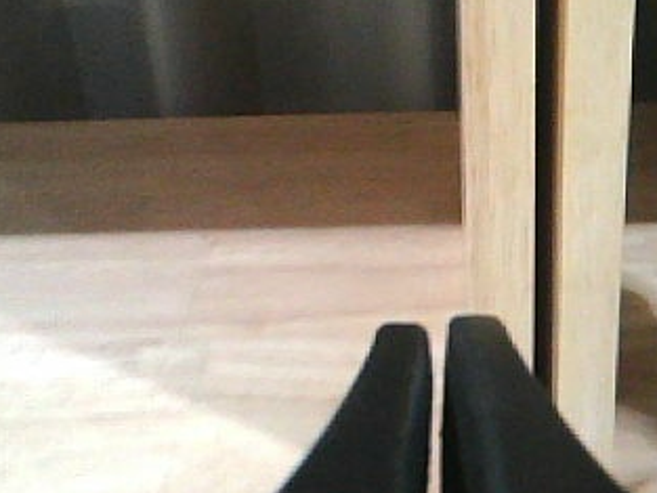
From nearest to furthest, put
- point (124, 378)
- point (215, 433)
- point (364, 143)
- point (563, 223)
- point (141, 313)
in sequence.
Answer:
point (563, 223) < point (215, 433) < point (124, 378) < point (141, 313) < point (364, 143)

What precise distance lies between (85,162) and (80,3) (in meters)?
0.14

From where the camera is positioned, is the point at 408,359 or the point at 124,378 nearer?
the point at 408,359

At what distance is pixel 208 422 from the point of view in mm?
356

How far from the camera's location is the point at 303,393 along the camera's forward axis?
0.36 m

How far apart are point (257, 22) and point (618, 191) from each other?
0.40 meters

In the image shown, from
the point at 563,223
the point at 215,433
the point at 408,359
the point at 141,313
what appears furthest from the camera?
the point at 141,313

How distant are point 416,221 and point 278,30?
0.716 feet

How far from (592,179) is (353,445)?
18.9cm

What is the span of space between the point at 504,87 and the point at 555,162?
24 mm

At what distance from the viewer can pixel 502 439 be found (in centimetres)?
7.6

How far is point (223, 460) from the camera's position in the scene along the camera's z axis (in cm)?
34.2

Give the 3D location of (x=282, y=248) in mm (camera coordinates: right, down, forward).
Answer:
(-19, 1, 440)

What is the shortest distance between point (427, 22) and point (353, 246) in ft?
0.73

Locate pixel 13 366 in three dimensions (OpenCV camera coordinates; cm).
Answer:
(-11.2, 4.2, 39.6)

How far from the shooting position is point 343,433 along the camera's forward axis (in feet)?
0.25

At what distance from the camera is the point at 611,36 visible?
233mm

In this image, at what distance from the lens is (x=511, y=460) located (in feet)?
0.24

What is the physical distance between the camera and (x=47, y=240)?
47.0cm

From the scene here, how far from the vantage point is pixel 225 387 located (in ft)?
1.21

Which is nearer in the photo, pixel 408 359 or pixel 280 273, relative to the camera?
pixel 408 359

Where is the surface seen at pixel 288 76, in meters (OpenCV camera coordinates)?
(-0.025, -0.104, 0.637)

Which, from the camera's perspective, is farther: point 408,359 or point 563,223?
point 563,223
